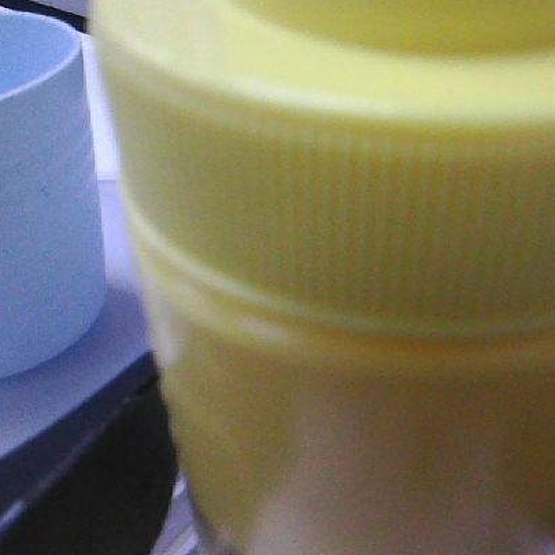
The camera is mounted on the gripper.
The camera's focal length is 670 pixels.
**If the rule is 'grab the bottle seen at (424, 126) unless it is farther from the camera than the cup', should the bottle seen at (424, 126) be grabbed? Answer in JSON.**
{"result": "yes"}

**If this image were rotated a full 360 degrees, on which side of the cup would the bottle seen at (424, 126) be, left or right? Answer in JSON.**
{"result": "right"}

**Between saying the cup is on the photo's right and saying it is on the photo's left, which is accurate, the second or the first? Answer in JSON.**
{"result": "the second"}

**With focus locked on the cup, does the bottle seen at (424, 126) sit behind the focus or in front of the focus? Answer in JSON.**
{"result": "in front of the focus"}

